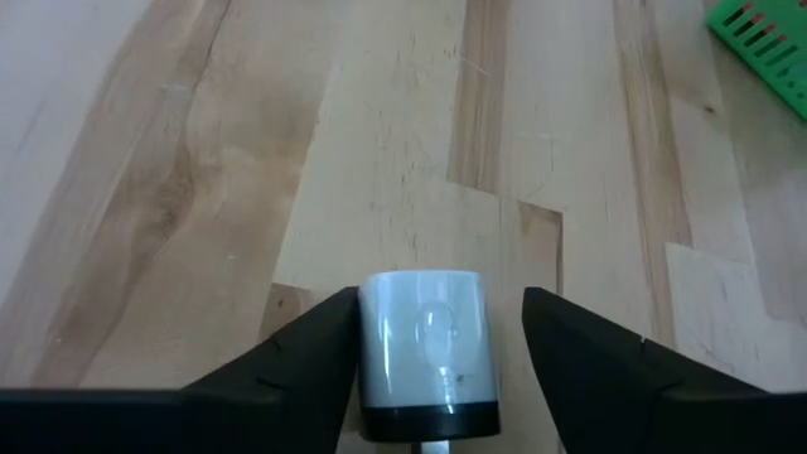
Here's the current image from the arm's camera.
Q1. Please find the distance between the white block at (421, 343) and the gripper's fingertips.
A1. 2.4 centimeters

